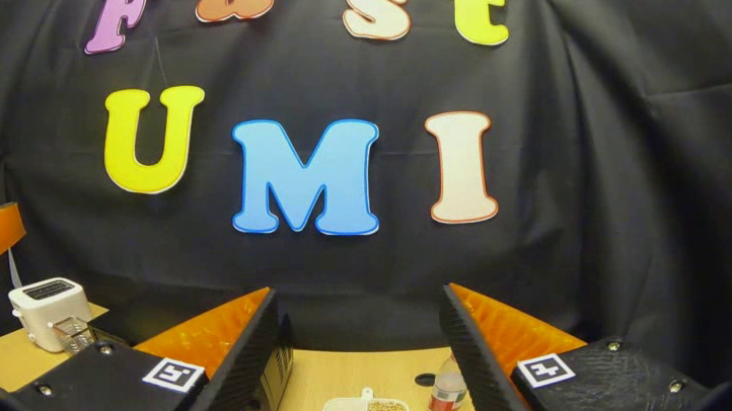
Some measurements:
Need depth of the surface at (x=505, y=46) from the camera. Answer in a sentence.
The depth of the surface at (x=505, y=46) is 0.701 m.
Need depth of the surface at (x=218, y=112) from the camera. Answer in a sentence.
The depth of the surface at (x=218, y=112) is 0.658 m.
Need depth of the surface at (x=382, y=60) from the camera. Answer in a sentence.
The depth of the surface at (x=382, y=60) is 0.682 m.
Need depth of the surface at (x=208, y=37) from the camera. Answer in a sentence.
The depth of the surface at (x=208, y=37) is 0.635 m.
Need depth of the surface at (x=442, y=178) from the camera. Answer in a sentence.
The depth of the surface at (x=442, y=178) is 0.705 m.
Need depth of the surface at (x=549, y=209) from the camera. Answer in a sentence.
The depth of the surface at (x=549, y=209) is 0.722 m.
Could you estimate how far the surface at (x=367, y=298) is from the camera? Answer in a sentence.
The depth at the surface at (x=367, y=298) is 0.713 m.
